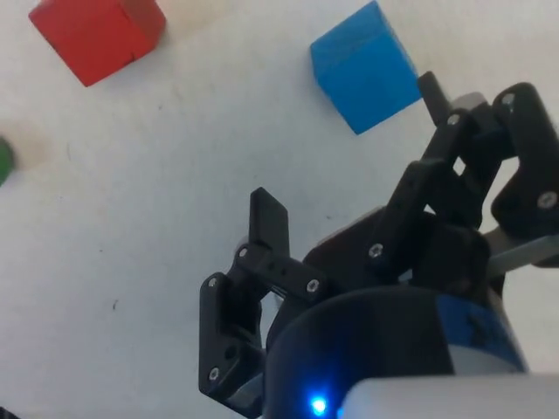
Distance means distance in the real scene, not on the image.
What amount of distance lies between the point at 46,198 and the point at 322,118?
0.228 metres

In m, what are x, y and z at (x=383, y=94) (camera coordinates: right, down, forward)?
(0.061, -0.074, 0.319)

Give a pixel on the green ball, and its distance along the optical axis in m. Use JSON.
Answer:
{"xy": [3, 161], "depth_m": 0.375}

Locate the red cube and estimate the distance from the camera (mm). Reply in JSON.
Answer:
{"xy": [97, 31], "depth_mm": 292}

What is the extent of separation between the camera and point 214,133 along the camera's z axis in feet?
1.283

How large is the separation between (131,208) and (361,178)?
18.8 cm

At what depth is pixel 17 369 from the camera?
0.575 m

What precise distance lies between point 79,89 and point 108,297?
0.214 metres

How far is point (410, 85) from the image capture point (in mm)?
315

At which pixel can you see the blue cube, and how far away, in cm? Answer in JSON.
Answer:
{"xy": [364, 68], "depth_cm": 30.8}

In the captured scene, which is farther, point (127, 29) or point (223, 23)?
point (223, 23)

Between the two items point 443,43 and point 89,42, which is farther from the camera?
point 443,43

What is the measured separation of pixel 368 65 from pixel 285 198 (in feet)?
0.497

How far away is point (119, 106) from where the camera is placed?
0.375 meters

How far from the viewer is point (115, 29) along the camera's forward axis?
291mm

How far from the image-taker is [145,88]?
1.206 ft

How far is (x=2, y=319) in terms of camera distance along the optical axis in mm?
520

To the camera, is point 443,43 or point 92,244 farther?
point 92,244

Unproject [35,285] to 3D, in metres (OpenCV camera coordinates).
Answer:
(-0.225, 0.061, 0.491)

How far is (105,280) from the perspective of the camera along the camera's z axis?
489 mm
